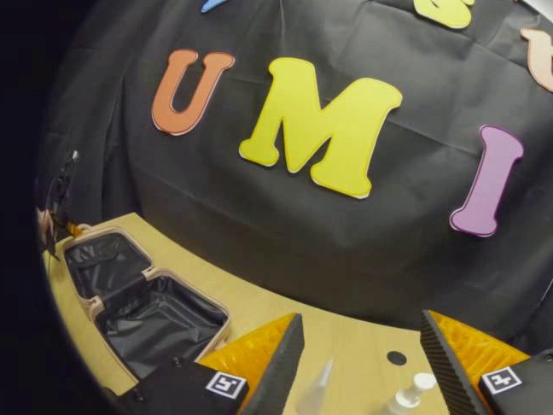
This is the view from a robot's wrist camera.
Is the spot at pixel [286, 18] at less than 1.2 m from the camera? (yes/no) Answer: Yes
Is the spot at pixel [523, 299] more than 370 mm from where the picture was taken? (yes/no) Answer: Yes
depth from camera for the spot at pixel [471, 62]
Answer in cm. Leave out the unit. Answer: 51.4
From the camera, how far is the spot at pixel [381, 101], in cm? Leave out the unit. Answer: 60.7
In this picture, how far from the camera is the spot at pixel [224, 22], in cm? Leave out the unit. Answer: 60.5
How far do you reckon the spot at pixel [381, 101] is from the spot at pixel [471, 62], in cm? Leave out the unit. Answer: 29.5
